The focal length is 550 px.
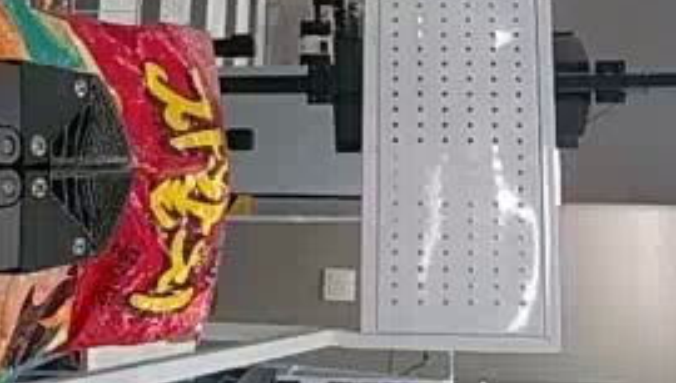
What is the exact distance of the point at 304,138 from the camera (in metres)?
2.20

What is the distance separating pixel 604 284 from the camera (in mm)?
2127

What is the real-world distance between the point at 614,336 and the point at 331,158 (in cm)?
126.8

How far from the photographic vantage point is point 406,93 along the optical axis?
1.817 ft

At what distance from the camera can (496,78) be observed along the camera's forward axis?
0.55 meters

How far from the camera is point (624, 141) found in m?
2.82

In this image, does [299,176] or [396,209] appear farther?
[299,176]

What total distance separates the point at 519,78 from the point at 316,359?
179.6cm

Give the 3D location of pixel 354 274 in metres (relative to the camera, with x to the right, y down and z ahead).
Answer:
(0.062, 0.323, 2.169)

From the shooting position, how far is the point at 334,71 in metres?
1.47

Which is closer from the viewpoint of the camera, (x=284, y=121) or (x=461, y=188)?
(x=461, y=188)

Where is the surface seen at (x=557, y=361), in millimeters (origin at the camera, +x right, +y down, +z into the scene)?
(824, 640, 2114)

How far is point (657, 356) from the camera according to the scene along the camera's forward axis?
209.5cm

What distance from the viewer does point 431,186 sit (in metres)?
0.55

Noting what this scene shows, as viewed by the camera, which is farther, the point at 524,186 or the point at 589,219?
the point at 589,219

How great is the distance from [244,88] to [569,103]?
0.90 metres

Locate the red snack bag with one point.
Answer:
(128, 53)

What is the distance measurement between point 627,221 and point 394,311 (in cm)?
192.5
